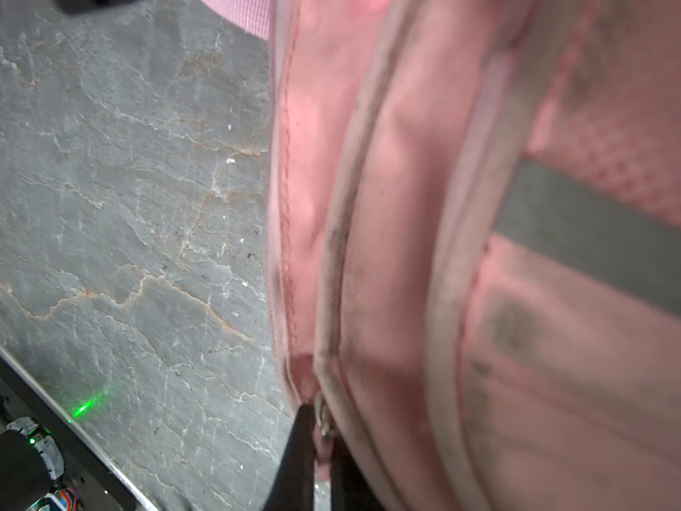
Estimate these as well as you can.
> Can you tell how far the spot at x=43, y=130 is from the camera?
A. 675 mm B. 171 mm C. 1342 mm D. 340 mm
B
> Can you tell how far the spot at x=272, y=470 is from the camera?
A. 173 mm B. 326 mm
A
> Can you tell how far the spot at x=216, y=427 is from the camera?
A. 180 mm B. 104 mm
A
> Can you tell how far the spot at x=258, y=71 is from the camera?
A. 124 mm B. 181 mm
A
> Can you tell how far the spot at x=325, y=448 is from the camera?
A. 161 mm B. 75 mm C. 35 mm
B
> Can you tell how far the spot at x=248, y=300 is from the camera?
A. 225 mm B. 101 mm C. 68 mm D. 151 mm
D
